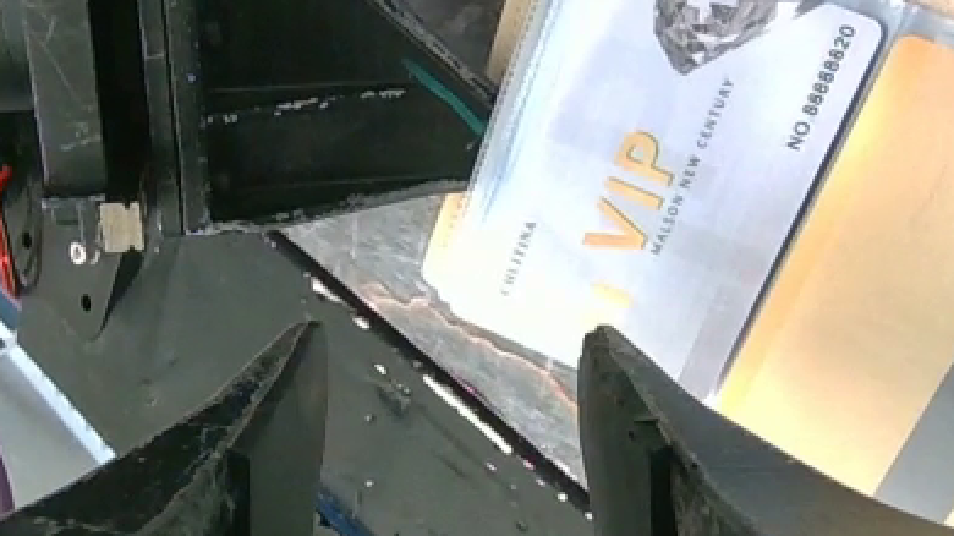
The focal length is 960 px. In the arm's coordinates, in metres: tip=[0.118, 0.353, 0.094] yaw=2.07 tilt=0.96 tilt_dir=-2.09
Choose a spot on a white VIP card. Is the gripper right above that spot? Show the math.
White VIP card: at (681, 96)
Where the gripper would land: (643, 286)
Gap right in the image ≈ 0.009 m
Gap up in the image ≈ 0.040 m
Image right, in the arm's axes = (cos(yaw), sin(yaw)) = (cos(2.07), sin(2.07)) = (-0.479, 0.878)
Image up, in the arm's axes = (-sin(yaw), cos(yaw)) = (-0.878, -0.479)
Move = gap right × image right + gap up × image up = 0.009 × (-0.479, 0.878) + 0.040 × (-0.878, -0.479) = (-0.039, -0.011) m
Target = tip + move = (0.118, 0.353) + (-0.039, -0.011) = (0.079, 0.342) m
Length of the move = √((-0.039)² + (-0.011)²) = 0.041 m
Lined up (within 0.02 m)? 0.041 ≥ 0.02, so no
